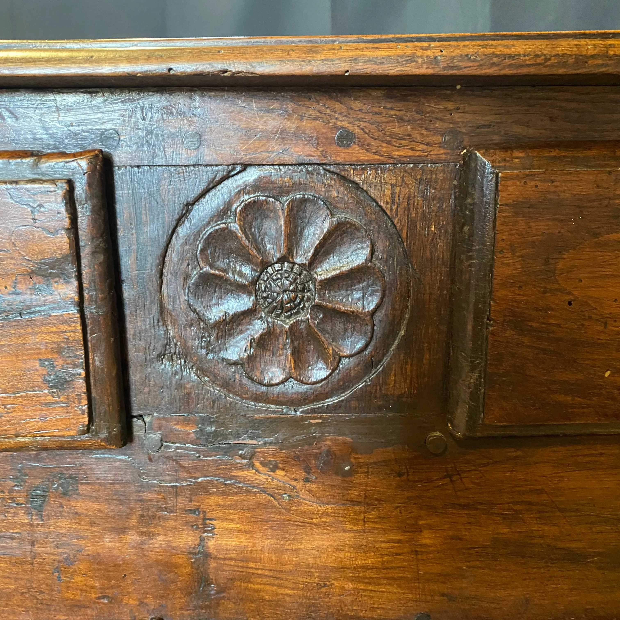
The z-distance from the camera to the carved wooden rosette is 410 mm.
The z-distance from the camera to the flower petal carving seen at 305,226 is 410 mm.
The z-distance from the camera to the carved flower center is 410 mm.
